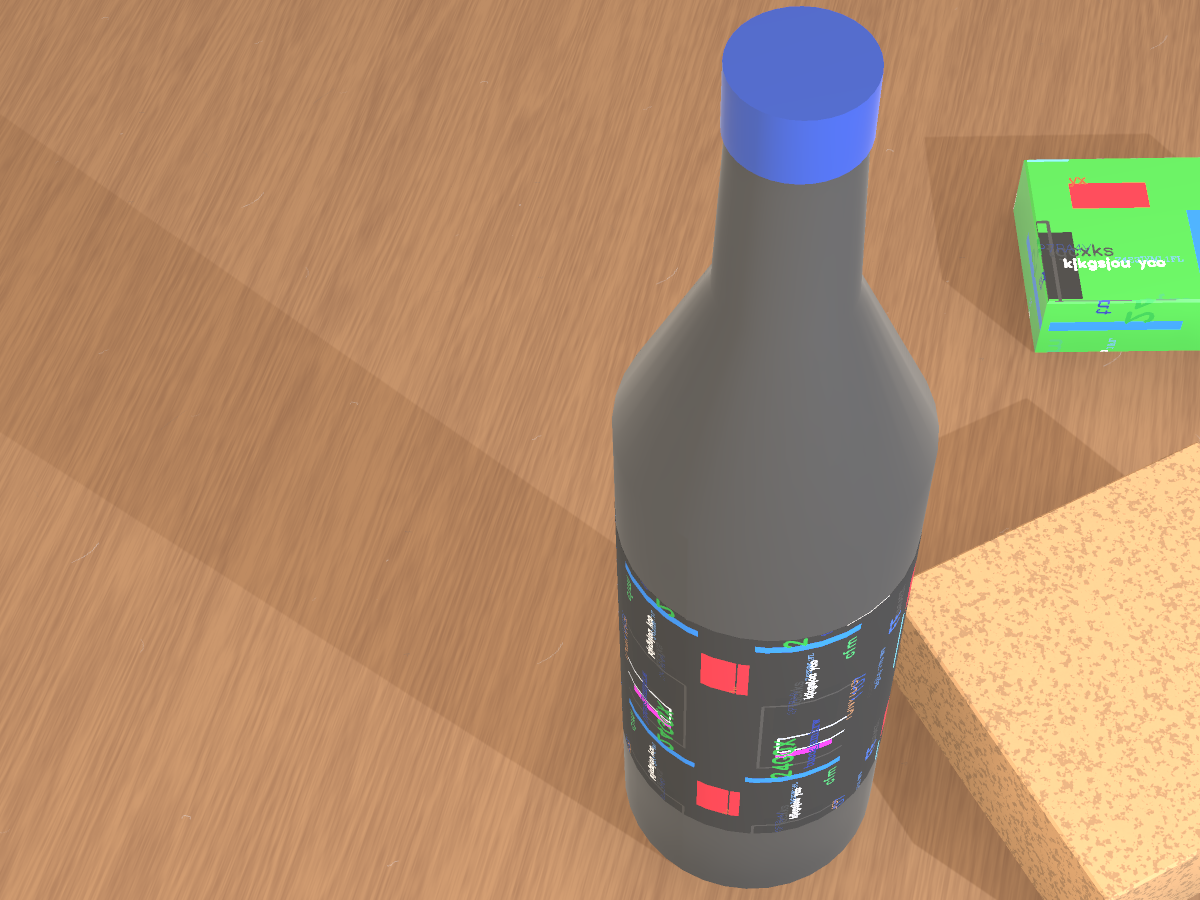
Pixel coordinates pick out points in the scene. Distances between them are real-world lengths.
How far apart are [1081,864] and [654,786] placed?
0.120 meters

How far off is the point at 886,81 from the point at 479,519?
0.832 feet

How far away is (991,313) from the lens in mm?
720

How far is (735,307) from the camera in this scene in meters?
0.414

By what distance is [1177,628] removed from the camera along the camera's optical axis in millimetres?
596

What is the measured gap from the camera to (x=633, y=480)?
0.456 metres

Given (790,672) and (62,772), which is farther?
(62,772)

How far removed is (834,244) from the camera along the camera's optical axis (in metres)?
0.395

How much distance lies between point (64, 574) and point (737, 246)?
13.66 inches

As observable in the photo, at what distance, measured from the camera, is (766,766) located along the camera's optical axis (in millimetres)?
530

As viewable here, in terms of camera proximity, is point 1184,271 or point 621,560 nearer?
point 621,560

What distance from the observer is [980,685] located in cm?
58.7

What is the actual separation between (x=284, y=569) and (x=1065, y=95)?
35.6 cm

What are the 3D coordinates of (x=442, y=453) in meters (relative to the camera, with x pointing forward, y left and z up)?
(0.691, 0.054, -0.001)

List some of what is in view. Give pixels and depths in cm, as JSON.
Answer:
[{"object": "bottle", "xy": [770, 484], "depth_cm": 43.4}]

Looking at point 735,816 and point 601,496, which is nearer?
point 735,816

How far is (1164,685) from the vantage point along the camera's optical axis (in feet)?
1.921

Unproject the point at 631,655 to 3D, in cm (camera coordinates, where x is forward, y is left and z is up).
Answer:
(52.6, -0.8, -5.4)
